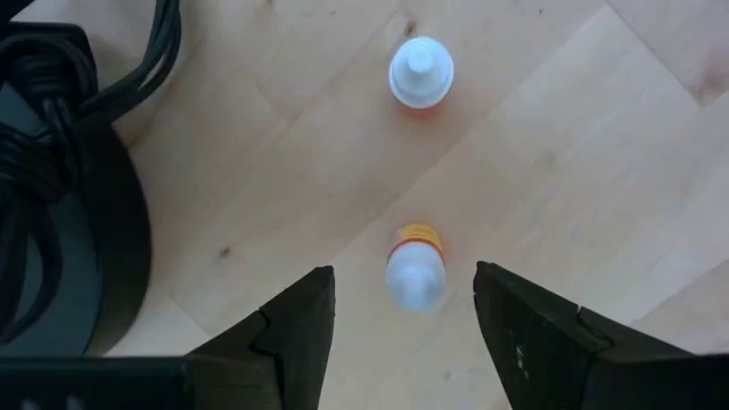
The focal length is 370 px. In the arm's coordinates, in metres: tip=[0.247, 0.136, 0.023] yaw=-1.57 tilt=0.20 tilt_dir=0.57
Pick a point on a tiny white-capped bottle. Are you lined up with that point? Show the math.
Tiny white-capped bottle: at (416, 267)
Where the gripper would land: (401, 273)
Offset right in the picture ≈ 0.004 m
Offset up in the picture ≈ 0.004 m
Picture right, in the arm's axes = (cos(yaw), sin(yaw)) = (cos(-1.57), sin(-1.57)) = (0.001, -1.000)
Picture up, in the arm's axes = (-sin(yaw), cos(yaw)) = (1.000, 0.001)
Move = offset right × picture right + offset up × picture up = 0.004 × (0.001, -1.000) + 0.004 × (1.000, 0.001) = (0.004, -0.004) m
Target = tip + move = (0.247, 0.136) + (0.004, -0.004) = (0.251, 0.132) m
Length of the move = √(0.004² + (-0.004)²) = 0.006 m
Lined up (within 0.02 m)? 0.006 < 0.02, so yes
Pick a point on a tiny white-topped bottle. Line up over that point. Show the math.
Tiny white-topped bottle: at (422, 66)
Where the gripper would land: (401, 273)
Offset right in the picture ≈ 0.004 m
Offset up in the picture ≈ 0.056 m
Picture right, in the arm's axes = (cos(yaw), sin(yaw)) = (cos(-1.57), sin(-1.57)) = (0.001, -1.000)
Picture up, in the arm's axes = (-sin(yaw), cos(yaw)) = (1.000, 0.001)
Move = offset right × picture right + offset up × picture up = 0.004 × (0.001, -1.000) + 0.056 × (1.000, 0.001) = (0.056, -0.004) m
Target = tip + move = (0.247, 0.136) + (0.056, -0.004) = (0.303, 0.132) m
Length of the move = √(0.056² + (-0.004)²) = 0.056 m
Lined up before the move (within 0.02 m)? 0.056 ≥ 0.02, so no
